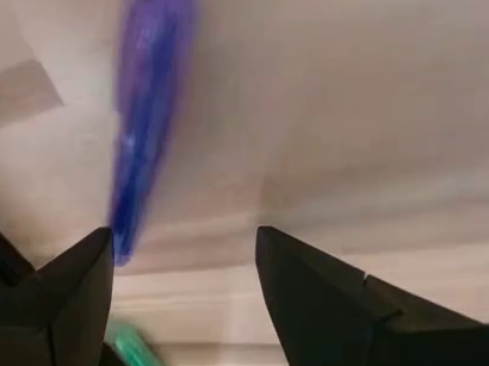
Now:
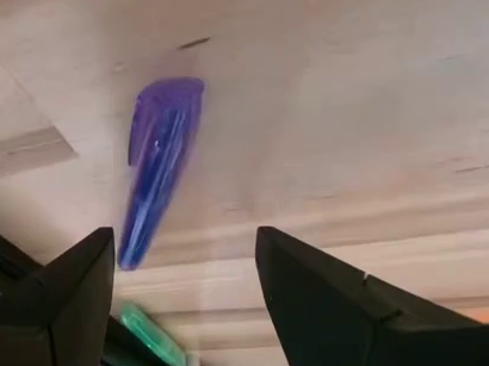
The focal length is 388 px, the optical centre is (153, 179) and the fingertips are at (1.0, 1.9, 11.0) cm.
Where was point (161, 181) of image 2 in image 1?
[151, 135]
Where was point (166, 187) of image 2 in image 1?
[156, 145]
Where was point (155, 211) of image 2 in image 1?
[145, 179]
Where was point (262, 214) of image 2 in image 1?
[265, 202]
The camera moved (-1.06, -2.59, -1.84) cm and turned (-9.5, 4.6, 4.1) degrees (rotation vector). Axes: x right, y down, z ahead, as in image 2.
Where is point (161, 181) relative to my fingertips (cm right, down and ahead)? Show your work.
Match in image 1: (151, 135)
Lens distortion: small
Corrected for the turn = (151, 135) rotated by (9.5, -4.6, -4.1) degrees = (113, 69)
Disparity in y = 69 - 181 = -112 px
Pixels from centre = 69 - 179 = -110 px
Depth = (focal length * move down - pixels from centre * move ahead) / disparity = (388 * (-2.59) - (-110) * (-1.84)) / (-112) = (-1004.92 - 202.4) / (-112) = -1207.32 / (-112) = 10.8 cm
Right of the camera = (x - centre x) * depth / focal length = (161 - 153) * 10.8 / 388 = 0.2 cm
Down from the camera = (y - centre y) * depth / focal length = (181 - 179) * 10.8 / 388 = 0.1 cm
Offset = (right, down, depth) - fingertips = (0.2, 0.1, 10.8) - (1.0, 1.9, 11.0) = (-0.8, -1.8, -0.2) cm
Is that point where the fingertips would close? no
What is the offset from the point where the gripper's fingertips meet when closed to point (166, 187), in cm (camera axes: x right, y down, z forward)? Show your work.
Match in image 1: (156, 145)
Lens distortion: small
Corrected for the turn = (156, 145) rotated by (9.5, -4.6, -4.1) degrees = (120, 79)
Disparity in y = 79 - 187 = -108 px
Pixels from centre = 79 - 179 = -100 px
Depth = (focal length * move down - pixels from centre * move ahead) / disparity = (388 * (-2.59) - (-100) * (-1.84)) / (-108) = (-1004.92 - 184) / (-108) = -1188.92 / (-108) = 11.0 cm
Right of the camera = (x - centre x) * depth / focal length = (166 - 153) * 11.0 / 388 = 0.4 cm
Down from the camera = (y - centre y) * depth / focal length = (187 - 179) * 11.0 / 388 = 0.2 cm
Offset = (right, down, depth) - fingertips = (0.4, 0.2, 11.0) - (1.0, 1.9, 11.0) = (-0.6, -1.7, 0.0) cm
Is that point where the fingertips would close? maybe
